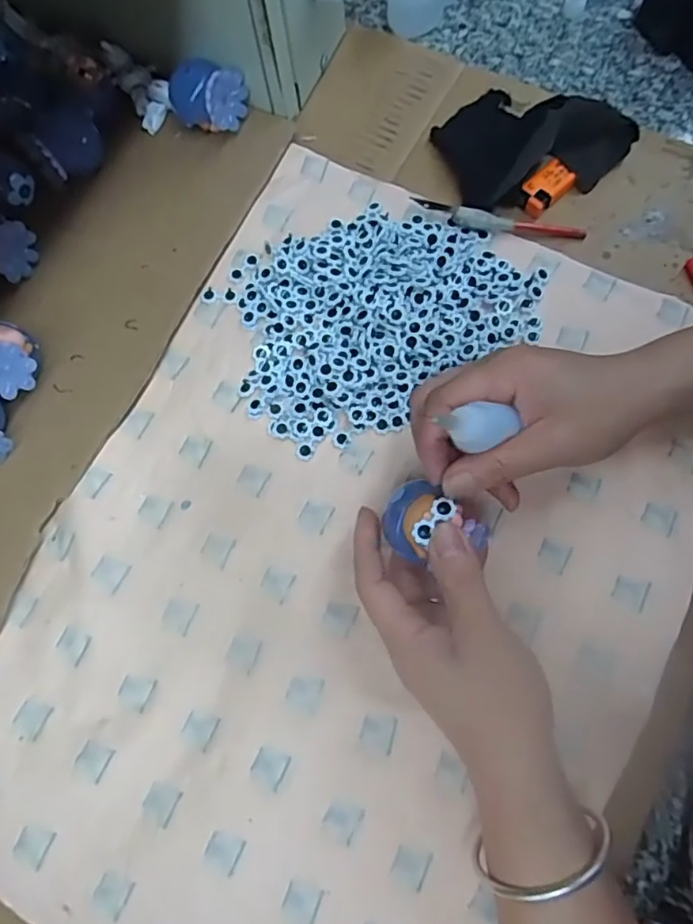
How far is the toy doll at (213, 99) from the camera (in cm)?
41.9
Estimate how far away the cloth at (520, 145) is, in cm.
41.2
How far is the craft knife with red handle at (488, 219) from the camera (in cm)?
40.7
